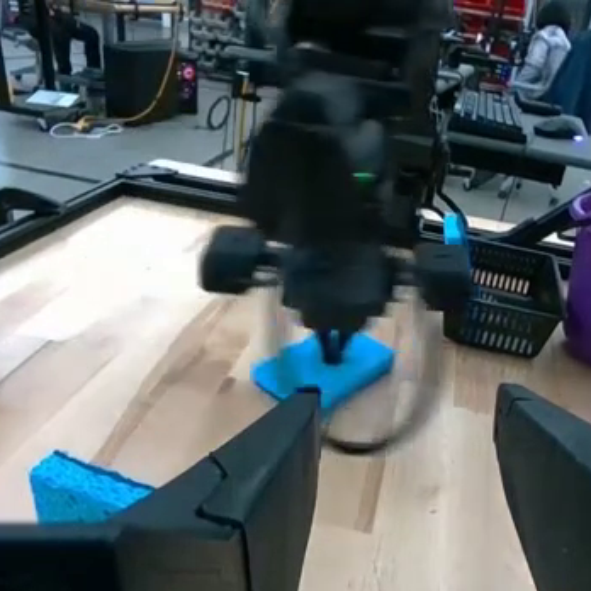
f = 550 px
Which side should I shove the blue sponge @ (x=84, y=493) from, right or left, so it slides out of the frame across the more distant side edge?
left
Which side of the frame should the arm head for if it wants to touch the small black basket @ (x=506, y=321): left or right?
right
